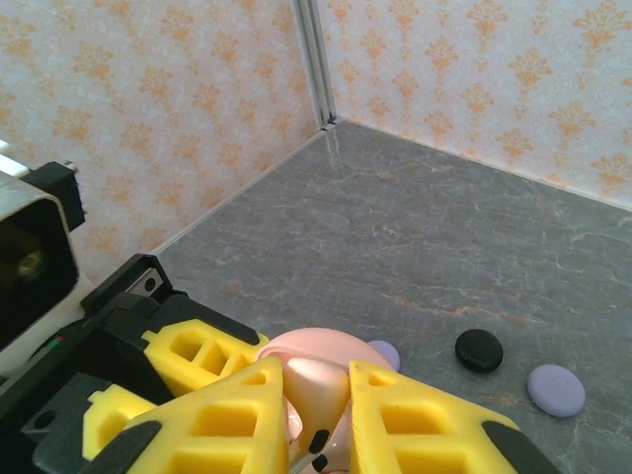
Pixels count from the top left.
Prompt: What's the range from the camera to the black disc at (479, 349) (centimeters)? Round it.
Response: Roughly 42 centimeters

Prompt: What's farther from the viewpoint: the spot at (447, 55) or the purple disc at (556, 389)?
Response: The spot at (447, 55)

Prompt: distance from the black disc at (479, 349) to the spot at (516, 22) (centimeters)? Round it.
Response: Roughly 44 centimeters

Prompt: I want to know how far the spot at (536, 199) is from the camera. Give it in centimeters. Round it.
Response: Roughly 58 centimeters

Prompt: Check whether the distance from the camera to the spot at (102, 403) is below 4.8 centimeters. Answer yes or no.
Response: No

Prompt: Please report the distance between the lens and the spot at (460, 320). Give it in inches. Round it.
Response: Roughly 18 inches

